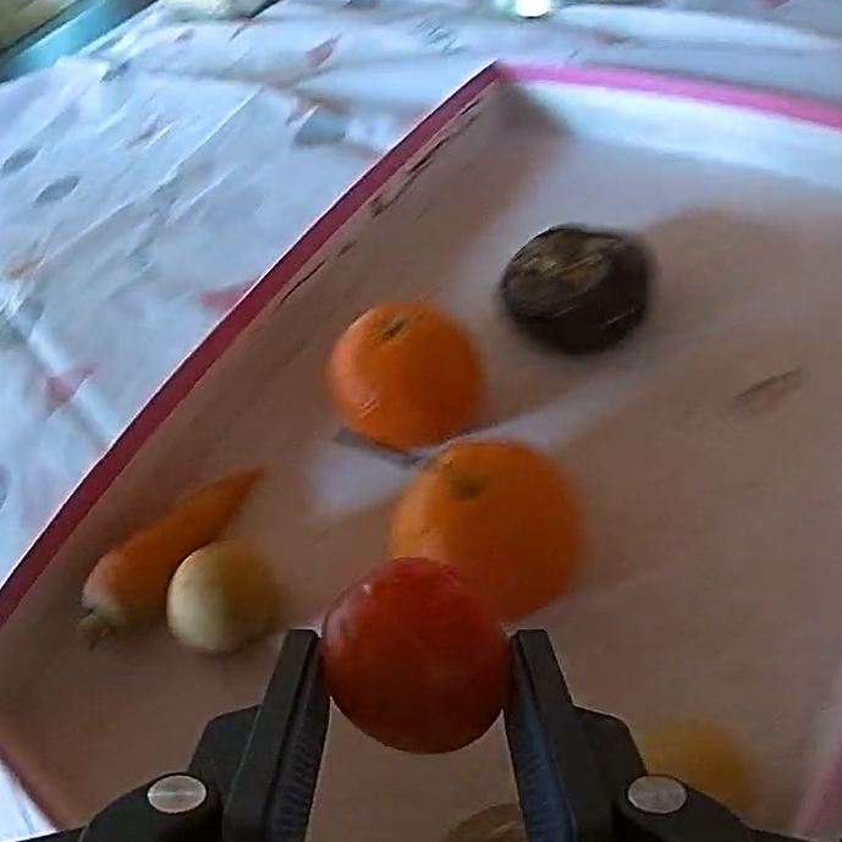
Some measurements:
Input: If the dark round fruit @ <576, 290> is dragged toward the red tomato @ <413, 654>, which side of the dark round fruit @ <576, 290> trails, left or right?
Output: right
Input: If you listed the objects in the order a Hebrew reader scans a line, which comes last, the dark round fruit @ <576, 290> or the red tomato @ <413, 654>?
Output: the red tomato
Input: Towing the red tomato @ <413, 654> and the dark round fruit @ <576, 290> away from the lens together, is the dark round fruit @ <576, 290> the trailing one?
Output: no
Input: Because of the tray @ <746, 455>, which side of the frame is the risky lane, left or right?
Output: right
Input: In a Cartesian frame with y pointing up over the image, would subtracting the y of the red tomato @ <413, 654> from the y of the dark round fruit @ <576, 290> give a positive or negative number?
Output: positive
